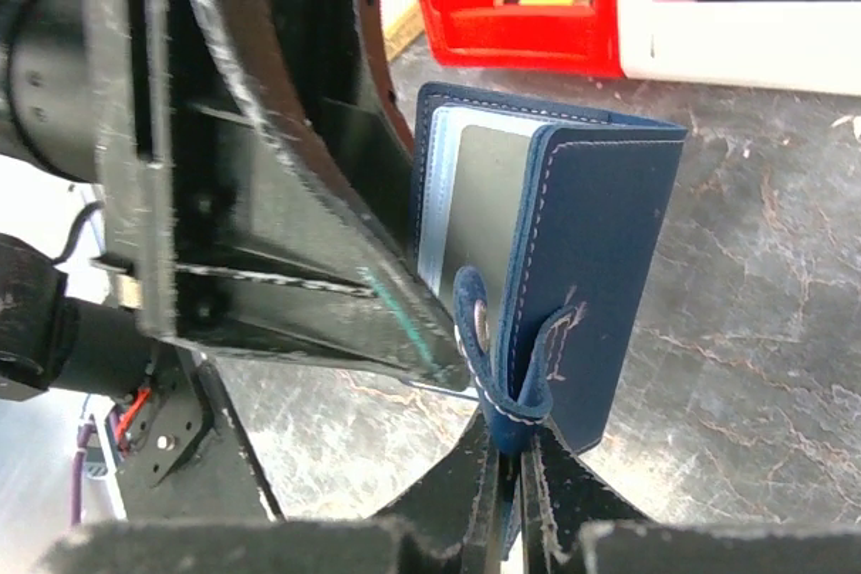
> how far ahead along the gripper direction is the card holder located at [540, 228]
approximately 0.012 metres
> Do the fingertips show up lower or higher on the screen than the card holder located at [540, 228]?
lower
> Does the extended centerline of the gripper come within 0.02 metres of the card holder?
no
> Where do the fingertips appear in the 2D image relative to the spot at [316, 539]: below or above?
above
